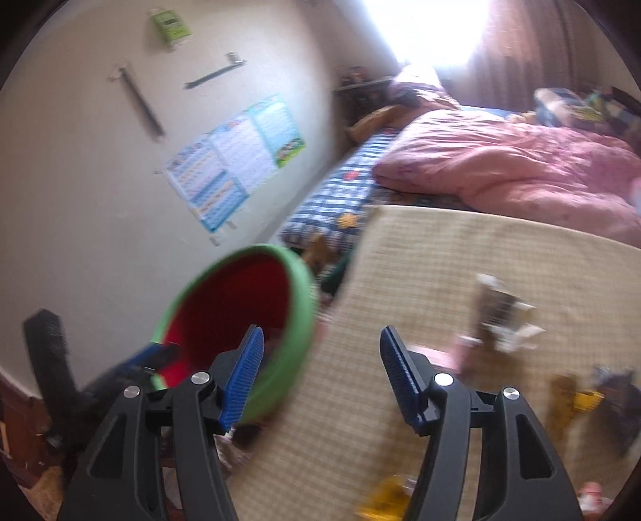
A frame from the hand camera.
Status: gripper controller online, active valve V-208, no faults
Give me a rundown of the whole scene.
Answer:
It's a bedroom seen past black gripper fingers with blue pads, with a checked-cloth surface in front holding several small wrapped items. A green bucket with a red inside stands to the left, below a wall with papers stuck on it. Behind is a bed with rumpled pink bedding near a bright window.
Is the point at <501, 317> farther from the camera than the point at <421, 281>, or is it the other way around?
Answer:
the point at <421, 281>
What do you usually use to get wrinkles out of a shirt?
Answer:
An iron
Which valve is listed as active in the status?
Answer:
The active valve is V-208.
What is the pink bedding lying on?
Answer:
The bed
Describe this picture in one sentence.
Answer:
Black gripper fingers with blue pads reach over a checked-cloth surface with small packaged items in a bedroom, with a green and red bucket and a pink-covered bed beyond.
